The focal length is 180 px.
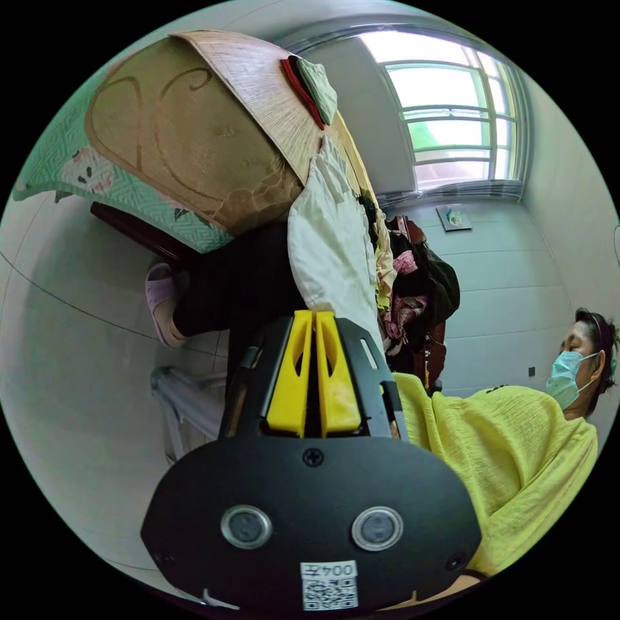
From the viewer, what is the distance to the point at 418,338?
44.66 inches

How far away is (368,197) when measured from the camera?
2.871 ft

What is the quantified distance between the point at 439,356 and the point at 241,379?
2087 millimetres

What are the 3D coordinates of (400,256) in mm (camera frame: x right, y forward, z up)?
(557, 1031, 369)

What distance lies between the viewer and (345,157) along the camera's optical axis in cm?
64.6

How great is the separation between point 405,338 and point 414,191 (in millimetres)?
2347

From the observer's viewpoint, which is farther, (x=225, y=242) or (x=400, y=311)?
(x=400, y=311)

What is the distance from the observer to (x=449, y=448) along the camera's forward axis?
155 millimetres

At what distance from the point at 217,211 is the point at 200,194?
0.143 ft

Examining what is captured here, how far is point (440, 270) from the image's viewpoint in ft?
3.308

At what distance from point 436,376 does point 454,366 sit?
0.886ft

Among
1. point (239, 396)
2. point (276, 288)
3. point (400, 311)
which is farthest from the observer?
point (400, 311)

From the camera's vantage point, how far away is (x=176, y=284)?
0.485 m

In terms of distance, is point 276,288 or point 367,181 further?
point 367,181

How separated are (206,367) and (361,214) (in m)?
0.910

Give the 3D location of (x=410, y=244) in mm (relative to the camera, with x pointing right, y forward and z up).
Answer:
(707, 1132, 507)

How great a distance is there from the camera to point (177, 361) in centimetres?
53.1

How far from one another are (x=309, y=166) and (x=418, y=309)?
1007 mm

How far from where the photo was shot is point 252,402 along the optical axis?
0.066m

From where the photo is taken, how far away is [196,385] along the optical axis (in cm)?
45.1

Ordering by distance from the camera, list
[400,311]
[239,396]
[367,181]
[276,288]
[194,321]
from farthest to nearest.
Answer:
1. [367,181]
2. [400,311]
3. [194,321]
4. [276,288]
5. [239,396]

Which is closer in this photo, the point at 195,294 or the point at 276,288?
the point at 276,288

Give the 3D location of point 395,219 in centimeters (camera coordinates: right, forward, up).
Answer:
(119.9, 222.5, 136.9)
